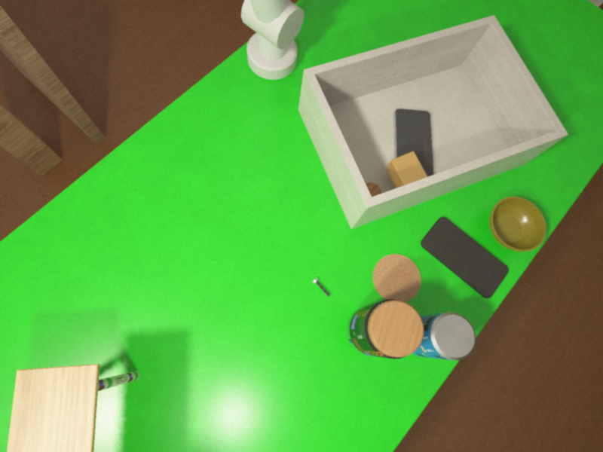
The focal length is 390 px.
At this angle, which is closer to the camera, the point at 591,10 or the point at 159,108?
the point at 591,10

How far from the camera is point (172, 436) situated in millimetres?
599

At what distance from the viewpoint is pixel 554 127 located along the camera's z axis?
0.673 m

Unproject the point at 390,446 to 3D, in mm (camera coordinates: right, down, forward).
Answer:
(140, 347, 620)

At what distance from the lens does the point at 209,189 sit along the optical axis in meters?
0.713

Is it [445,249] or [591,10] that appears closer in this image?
[445,249]

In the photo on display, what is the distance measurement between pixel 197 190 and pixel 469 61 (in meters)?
0.606

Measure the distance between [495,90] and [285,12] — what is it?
431 millimetres

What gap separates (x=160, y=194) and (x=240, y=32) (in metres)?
1.473

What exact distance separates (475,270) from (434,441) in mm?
1054

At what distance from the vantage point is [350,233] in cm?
71.2

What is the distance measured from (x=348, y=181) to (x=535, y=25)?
2.085 ft

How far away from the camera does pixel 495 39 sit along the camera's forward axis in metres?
0.727

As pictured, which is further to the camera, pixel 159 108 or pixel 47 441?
pixel 159 108

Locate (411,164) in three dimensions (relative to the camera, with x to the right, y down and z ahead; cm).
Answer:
(19.6, -10.9, 70.2)

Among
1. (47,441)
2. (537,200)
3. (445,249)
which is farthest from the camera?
(537,200)

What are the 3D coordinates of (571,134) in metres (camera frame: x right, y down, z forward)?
(0.556, -0.189, 0.812)

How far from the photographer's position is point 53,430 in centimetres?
43.9

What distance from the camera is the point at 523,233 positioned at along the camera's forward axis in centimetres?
73.5

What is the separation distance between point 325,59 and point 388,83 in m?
0.140

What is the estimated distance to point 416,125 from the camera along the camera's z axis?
774mm

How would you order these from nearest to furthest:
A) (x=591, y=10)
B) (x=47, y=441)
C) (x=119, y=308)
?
1. (x=47, y=441)
2. (x=119, y=308)
3. (x=591, y=10)

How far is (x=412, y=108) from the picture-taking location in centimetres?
79.4
